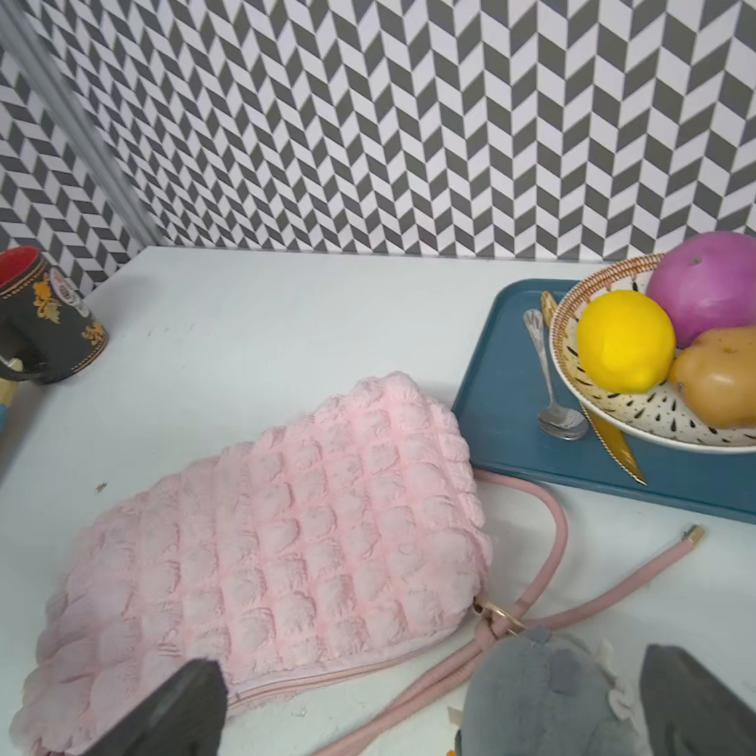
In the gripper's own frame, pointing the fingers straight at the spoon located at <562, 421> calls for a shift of 120 mm right and 65 mm down.
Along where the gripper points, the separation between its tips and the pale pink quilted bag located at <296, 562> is 134 mm.
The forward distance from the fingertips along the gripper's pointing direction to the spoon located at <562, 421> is 227 mm.
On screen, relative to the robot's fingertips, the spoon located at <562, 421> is higher.
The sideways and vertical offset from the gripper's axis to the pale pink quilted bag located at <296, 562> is 59 mm left and 104 mm down.
